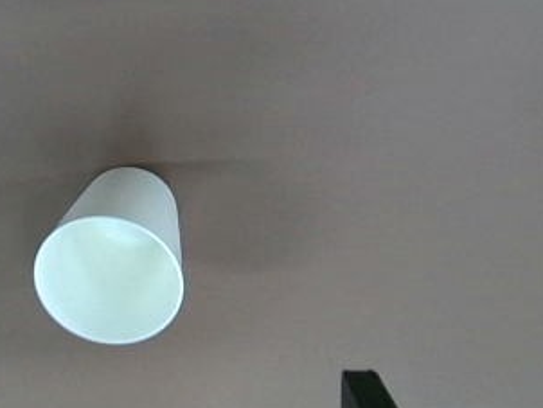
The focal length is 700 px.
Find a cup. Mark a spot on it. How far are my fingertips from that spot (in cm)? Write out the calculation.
Where the fingertips would meet: pixel (136, 383), depth ≈ 16.4 cm
Cup: pixel (96, 293), depth ≈ 37.2 cm
Ahead = object depth − fingertip depth = 37.2 − 16.4 = 20.8 cm
Right of the fingertips ≈ -3.5 cm
Down from the fingertips ≈ 2.8 cm
Straight-line distance = √(ahead² + right² + down²) = √(20.8² + (-3.5)² + 2.8²) = 21.3 cm
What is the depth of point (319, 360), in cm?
45.5
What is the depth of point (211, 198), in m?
0.42
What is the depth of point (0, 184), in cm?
42.3
